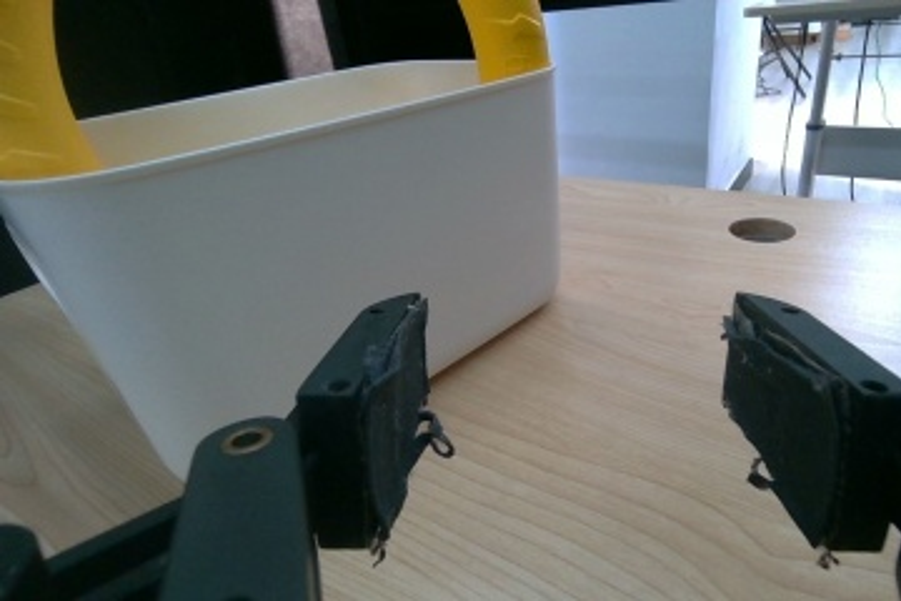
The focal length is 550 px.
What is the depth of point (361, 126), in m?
0.21
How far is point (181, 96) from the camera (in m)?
1.21
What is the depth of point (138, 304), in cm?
18.7
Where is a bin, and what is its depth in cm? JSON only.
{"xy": [311, 211], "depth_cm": 21.2}
